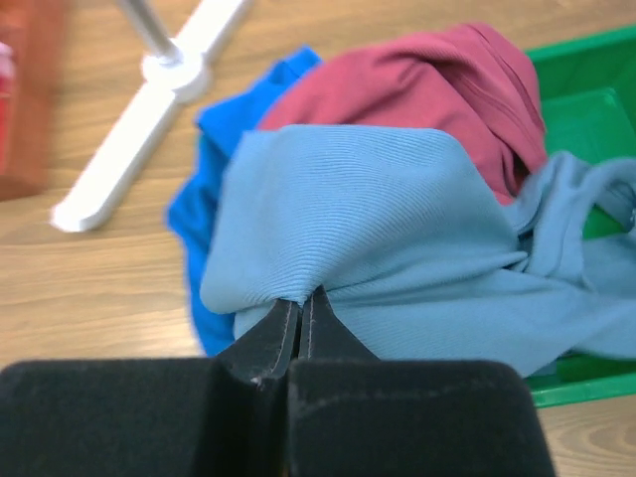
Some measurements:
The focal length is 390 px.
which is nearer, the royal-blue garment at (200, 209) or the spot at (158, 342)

the royal-blue garment at (200, 209)

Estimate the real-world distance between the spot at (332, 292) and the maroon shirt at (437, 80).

around 173mm

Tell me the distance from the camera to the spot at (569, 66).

around 304mm

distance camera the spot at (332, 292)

around 136mm

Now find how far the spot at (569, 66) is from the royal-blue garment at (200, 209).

around 305mm

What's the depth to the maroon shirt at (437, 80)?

around 243mm

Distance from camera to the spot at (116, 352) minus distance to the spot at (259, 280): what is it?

around 212mm

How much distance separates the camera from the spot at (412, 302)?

around 154mm

